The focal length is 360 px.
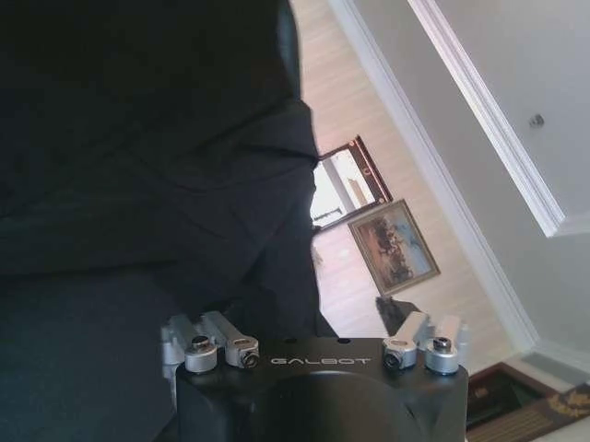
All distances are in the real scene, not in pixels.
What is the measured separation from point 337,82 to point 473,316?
2746mm

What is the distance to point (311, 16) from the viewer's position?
157.79 inches

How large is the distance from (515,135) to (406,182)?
1.212 metres

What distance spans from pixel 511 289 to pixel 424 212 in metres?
1.072

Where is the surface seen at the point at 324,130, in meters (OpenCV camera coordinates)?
(0.352, -0.992, 3.812)

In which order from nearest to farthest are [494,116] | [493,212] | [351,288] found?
[494,116] → [493,212] → [351,288]

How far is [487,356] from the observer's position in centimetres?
337.2

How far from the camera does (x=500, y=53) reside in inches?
91.63

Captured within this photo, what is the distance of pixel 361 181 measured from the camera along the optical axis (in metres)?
3.656

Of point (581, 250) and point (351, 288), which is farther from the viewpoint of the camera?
point (351, 288)

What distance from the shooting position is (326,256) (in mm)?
3647

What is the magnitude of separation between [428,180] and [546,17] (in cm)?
185.8

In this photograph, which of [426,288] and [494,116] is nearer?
[494,116]

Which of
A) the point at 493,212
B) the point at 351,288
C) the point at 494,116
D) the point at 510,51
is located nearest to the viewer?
the point at 510,51

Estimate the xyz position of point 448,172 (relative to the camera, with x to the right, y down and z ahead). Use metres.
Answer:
(1.567, -0.512, 3.572)

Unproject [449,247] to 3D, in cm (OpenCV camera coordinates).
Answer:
(155.8, 22.8, 353.3)

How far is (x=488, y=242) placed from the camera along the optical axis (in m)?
3.428

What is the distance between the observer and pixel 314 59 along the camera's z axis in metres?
3.935

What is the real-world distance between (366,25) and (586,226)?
9.480ft

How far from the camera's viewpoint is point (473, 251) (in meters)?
3.502

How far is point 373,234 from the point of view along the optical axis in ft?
11.845

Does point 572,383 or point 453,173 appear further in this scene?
point 453,173

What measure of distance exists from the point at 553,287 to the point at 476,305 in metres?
0.798
